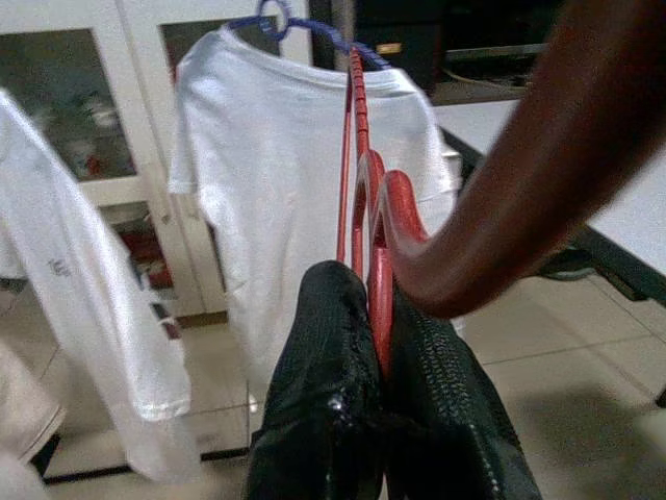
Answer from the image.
In the depth comparison of pixel (304, 305) and pixel (222, 34), the closer one is pixel (304, 305).
The distance between the lens and pixel (346, 368) is 6.1 cm.
Pixel (151, 32) lies at roughly 81.7 cm from the camera.
The estimated depth of pixel (585, 89) from the camera is 4.4 cm.
The picture puts pixel (150, 135) at a depth of 92.2 cm.
The depth of pixel (635, 444) is 89.9 cm.
